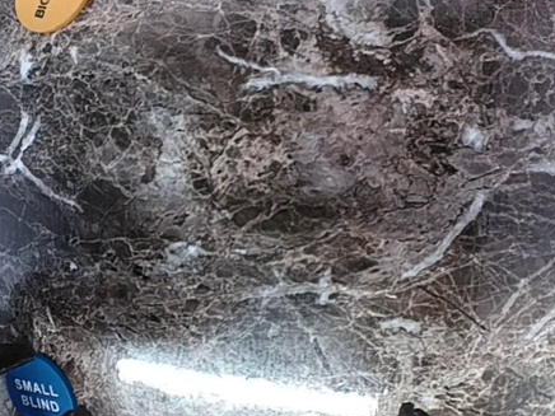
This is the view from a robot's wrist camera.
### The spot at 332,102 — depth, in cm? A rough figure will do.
roughly 15 cm

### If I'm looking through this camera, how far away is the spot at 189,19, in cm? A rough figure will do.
roughly 16 cm

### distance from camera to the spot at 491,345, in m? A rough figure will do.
roughly 0.15 m

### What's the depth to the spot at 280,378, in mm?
roughly 164 mm

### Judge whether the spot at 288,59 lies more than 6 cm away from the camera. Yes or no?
yes

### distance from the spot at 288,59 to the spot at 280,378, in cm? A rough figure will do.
roughly 12 cm

